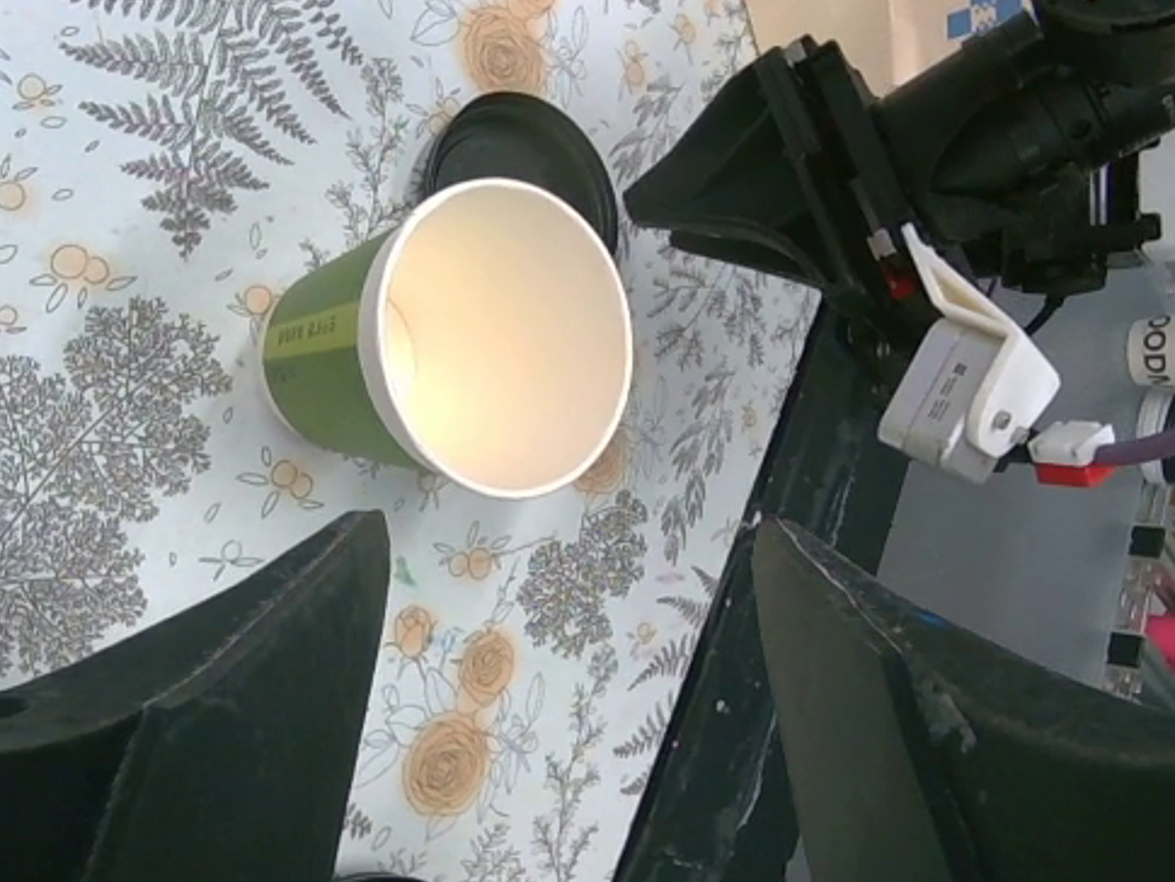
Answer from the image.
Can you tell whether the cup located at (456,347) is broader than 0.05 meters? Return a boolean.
True

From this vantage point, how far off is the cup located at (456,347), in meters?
0.335 meters.

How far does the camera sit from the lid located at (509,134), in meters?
0.397 meters.

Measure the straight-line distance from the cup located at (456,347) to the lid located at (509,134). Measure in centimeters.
11.4 centimeters.

